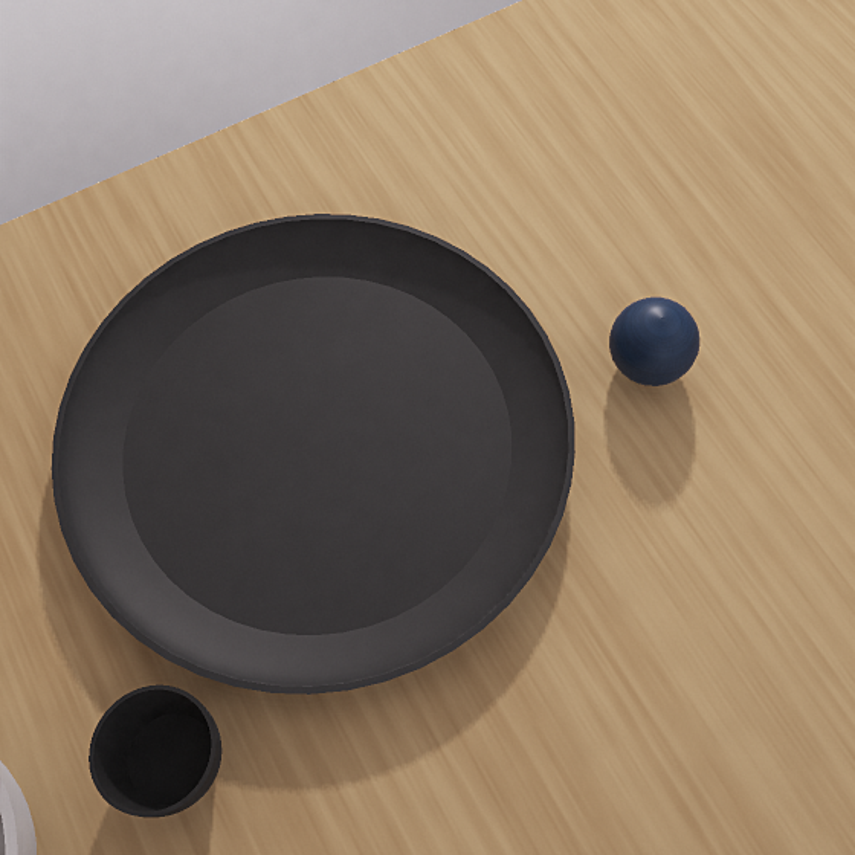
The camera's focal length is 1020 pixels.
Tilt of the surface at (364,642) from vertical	68 degrees
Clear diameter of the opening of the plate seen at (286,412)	0.237 m
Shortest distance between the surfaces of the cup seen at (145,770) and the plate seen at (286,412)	0.010 m
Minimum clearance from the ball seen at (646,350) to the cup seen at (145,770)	0.243 m
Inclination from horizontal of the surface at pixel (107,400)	24 degrees
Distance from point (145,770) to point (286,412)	0.173 m
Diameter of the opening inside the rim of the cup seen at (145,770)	0.046 m
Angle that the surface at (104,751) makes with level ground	85 degrees
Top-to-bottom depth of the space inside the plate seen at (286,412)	0.016 m
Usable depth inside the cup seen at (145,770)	0.032 m
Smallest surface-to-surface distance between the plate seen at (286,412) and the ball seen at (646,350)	0.025 m
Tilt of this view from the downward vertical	24 degrees
